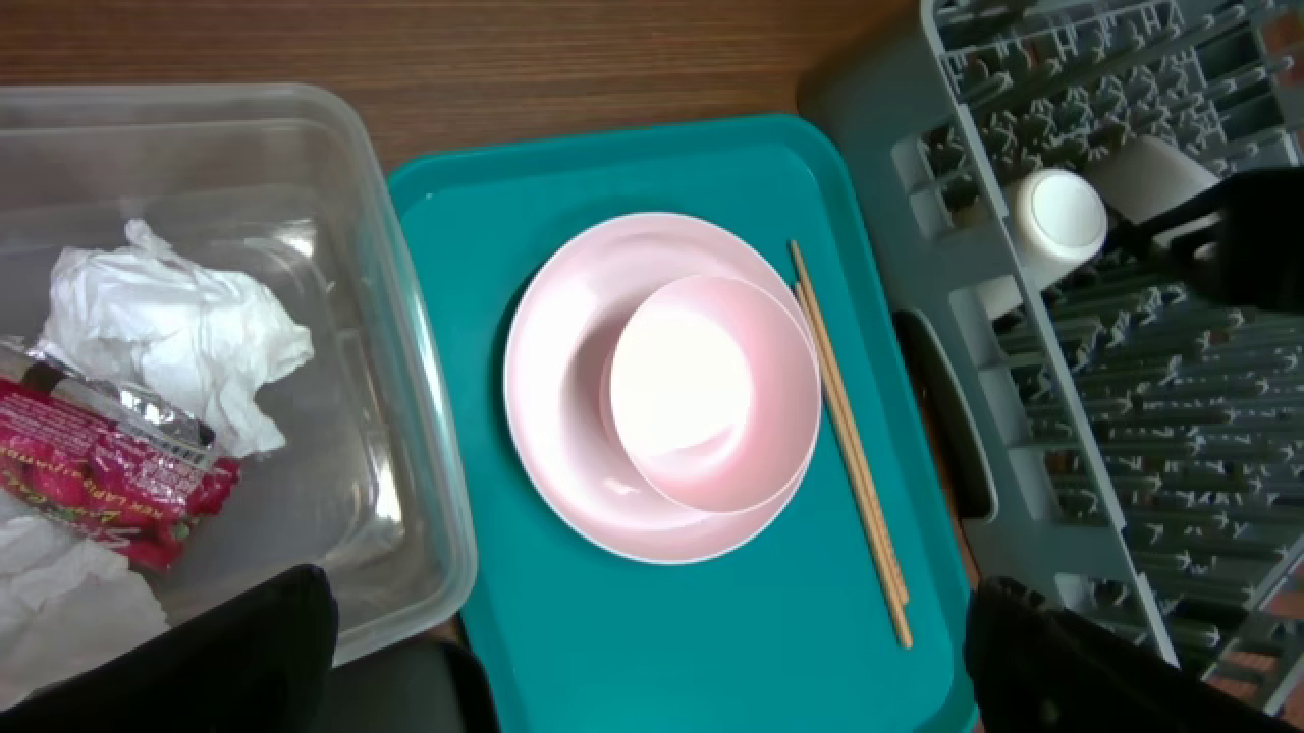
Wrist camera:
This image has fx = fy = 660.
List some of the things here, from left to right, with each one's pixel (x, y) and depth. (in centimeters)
crumpled white tissue: [70, 605], 23.8 cm
pink snack wrapper: [82, 461], 22.1 cm
crumpled white tissue: [145, 314], 24.4 cm
clear plastic bin: [282, 186], 27.6 cm
pink plate: [567, 326], 34.5 cm
pink bowl: [716, 398], 37.6 cm
teal tray: [785, 632], 38.2 cm
wooden chopstick: [871, 512], 41.3 cm
gray dish rack: [1135, 442], 47.3 cm

